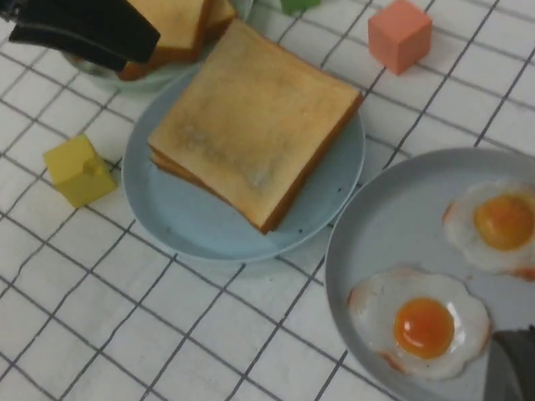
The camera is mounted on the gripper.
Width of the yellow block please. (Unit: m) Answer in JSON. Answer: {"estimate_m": 0.041}
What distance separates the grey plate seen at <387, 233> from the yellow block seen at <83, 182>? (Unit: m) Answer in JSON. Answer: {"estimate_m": 0.232}
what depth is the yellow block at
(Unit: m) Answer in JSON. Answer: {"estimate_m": 0.465}
